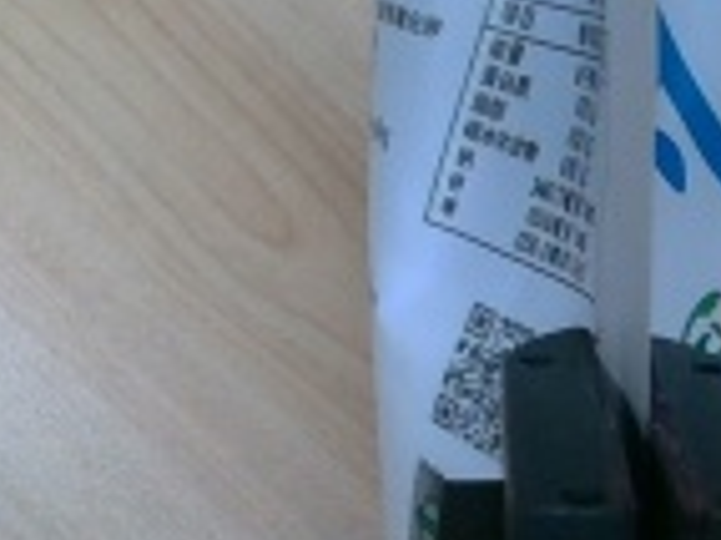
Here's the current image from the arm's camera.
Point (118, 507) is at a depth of 7.8 inches.
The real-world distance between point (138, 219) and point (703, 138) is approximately 4.6 inches.
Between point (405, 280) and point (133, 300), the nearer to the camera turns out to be point (405, 280).
